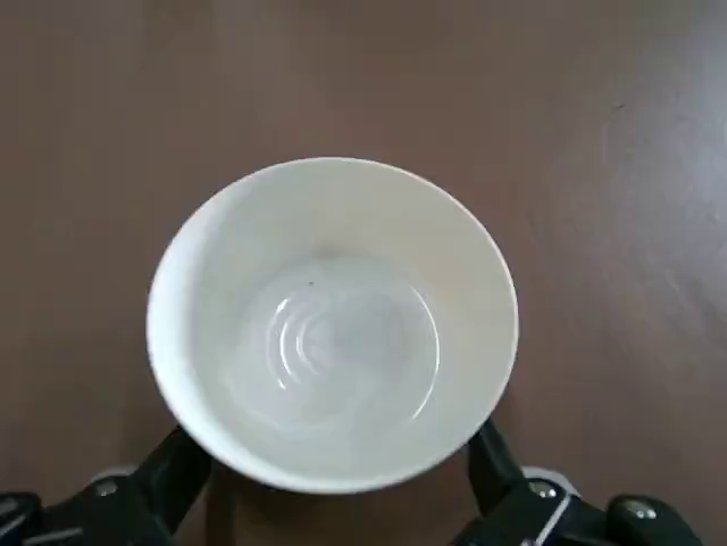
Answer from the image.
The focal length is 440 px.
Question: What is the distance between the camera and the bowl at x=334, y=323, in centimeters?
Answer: That's 18.7 cm.

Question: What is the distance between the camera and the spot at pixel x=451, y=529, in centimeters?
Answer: That's 15.5 cm.

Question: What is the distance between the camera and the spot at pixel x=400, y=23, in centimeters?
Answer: That's 29.6 cm.

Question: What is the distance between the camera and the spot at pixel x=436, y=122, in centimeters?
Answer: That's 25.2 cm.

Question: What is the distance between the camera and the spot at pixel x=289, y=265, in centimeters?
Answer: That's 19.1 cm.

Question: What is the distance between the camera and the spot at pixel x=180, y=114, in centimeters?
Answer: That's 24.4 cm.

